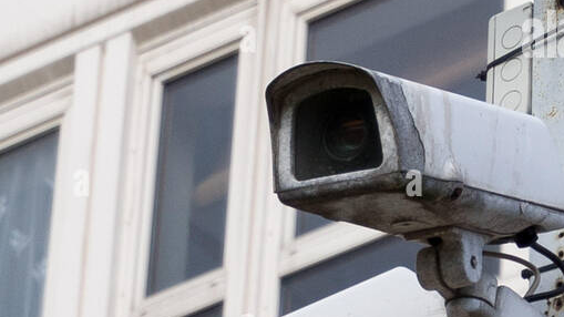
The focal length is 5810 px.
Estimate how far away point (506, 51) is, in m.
11.437
